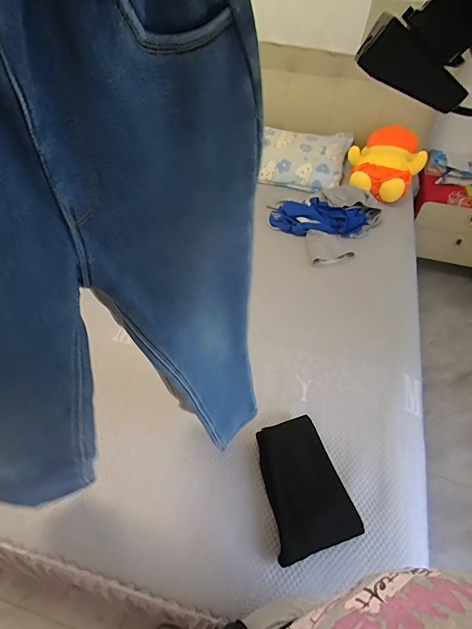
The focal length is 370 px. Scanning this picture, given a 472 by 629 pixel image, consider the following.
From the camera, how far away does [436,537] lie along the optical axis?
1259 mm

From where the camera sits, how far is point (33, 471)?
49.6cm

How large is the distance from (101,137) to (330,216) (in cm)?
127.8

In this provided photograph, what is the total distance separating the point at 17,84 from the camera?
0.208m

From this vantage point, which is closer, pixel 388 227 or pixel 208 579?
pixel 208 579

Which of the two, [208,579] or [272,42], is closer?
[208,579]

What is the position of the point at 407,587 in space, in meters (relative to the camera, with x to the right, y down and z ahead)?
(0.103, 0.164, 0.220)

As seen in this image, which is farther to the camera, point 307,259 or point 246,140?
point 307,259

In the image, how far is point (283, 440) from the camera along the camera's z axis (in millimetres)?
893

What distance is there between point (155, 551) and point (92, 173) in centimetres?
79.2

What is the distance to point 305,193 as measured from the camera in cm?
154.6

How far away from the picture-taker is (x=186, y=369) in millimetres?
522

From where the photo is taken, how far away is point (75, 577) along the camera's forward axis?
0.776m

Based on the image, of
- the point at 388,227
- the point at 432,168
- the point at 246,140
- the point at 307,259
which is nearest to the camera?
the point at 246,140

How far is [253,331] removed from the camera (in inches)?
43.05

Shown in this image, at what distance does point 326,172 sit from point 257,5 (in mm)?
761

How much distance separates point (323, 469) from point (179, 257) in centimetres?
69.4

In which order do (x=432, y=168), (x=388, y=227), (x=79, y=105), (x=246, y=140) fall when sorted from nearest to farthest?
(x=79, y=105)
(x=246, y=140)
(x=388, y=227)
(x=432, y=168)

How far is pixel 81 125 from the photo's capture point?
250 mm

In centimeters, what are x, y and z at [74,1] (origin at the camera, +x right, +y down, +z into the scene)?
(-8.9, -17.3, 20.2)

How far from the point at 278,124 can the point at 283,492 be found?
178.0 centimetres

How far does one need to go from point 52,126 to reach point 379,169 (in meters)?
1.538

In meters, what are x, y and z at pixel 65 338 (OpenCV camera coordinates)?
(-0.163, 0.023, 0.352)
